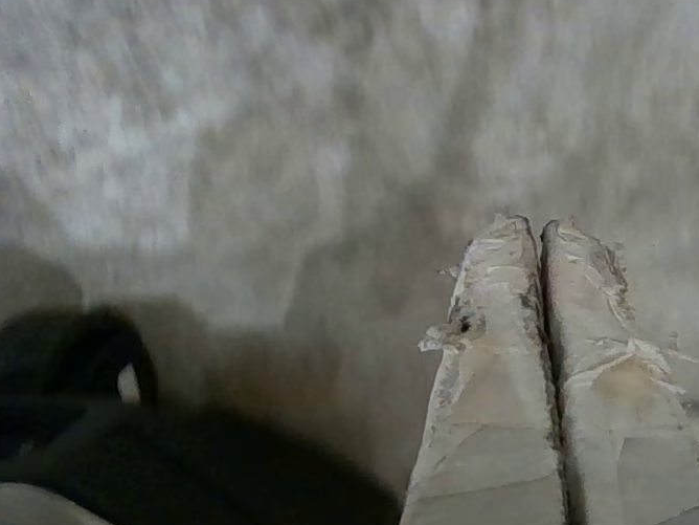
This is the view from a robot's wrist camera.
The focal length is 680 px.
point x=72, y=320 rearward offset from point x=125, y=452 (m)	0.154
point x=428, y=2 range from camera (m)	0.460
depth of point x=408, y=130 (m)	0.489
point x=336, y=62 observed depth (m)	0.487
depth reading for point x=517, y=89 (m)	0.462
